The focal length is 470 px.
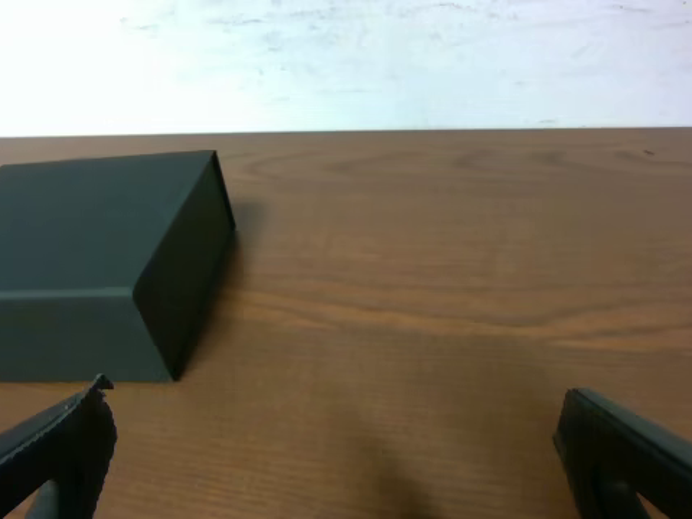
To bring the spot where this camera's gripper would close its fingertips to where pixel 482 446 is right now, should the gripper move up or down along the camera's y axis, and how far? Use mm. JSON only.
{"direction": "down", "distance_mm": 65}

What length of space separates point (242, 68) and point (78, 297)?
0.416m

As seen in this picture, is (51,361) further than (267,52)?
No

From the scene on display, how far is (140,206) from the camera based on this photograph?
318 mm

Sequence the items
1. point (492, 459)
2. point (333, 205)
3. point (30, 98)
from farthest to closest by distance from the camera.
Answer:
point (30, 98) → point (333, 205) → point (492, 459)

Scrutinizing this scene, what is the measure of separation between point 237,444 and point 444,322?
0.515 feet

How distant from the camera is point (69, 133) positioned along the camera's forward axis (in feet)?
2.274

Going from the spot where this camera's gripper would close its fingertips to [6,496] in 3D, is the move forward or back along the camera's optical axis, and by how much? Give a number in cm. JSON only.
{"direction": "back", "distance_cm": 3.0}

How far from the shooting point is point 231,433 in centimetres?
26.9

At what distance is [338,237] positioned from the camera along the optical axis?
41.9 centimetres

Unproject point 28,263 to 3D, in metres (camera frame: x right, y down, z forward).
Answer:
(-0.194, 0.002, 0.277)

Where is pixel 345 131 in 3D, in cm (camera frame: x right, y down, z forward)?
(-0.1, -16.5, 60.5)

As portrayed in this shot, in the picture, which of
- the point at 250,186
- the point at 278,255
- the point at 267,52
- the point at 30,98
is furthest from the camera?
the point at 30,98

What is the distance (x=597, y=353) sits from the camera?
0.967 ft

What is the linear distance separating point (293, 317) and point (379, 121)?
1.109ft

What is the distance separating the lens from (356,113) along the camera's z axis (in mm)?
588

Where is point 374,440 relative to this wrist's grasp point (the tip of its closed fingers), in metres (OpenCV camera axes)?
(0.019, 0.066, 0.165)

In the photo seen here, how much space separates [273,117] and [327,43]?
122mm

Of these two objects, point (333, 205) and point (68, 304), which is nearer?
point (68, 304)

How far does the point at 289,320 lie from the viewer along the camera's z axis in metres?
0.340

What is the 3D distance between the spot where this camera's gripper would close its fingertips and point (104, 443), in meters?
0.046

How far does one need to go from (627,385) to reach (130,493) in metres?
0.284

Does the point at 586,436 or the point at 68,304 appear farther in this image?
the point at 68,304

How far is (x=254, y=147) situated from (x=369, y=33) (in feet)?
0.632

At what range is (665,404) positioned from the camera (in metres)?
0.263

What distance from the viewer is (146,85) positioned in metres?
0.619

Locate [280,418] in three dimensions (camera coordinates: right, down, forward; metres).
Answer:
(-0.039, 0.094, 0.275)
